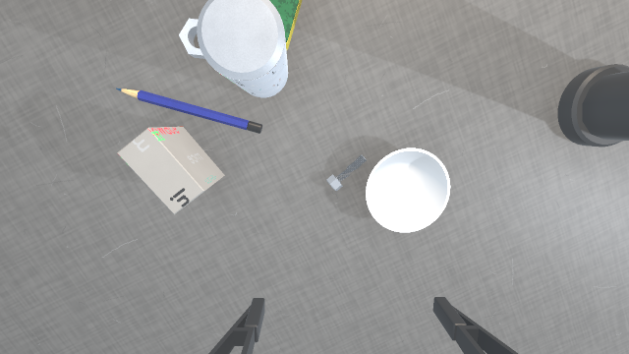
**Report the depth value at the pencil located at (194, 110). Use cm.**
29.6 cm

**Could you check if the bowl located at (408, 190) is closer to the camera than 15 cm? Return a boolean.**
false

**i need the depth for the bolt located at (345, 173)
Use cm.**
31.8 cm

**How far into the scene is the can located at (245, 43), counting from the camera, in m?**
0.173 m

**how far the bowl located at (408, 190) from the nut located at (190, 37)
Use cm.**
28.2 cm

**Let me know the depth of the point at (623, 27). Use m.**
0.323 m

